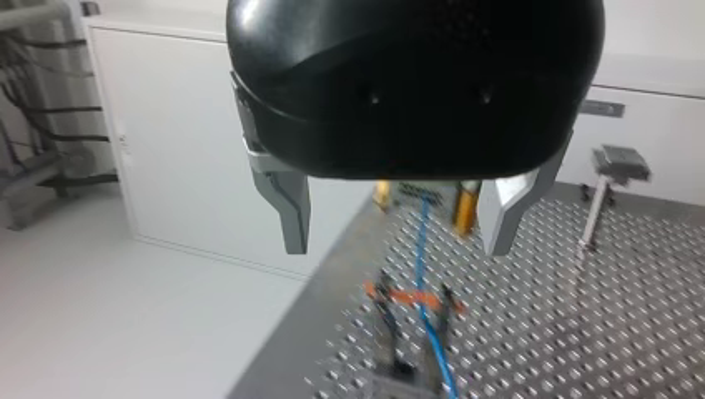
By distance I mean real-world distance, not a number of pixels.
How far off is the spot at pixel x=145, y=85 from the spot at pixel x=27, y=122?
2.1 ft
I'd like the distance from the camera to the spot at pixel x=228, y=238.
5.2 ft
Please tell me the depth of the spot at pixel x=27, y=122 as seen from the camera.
5.7 ft
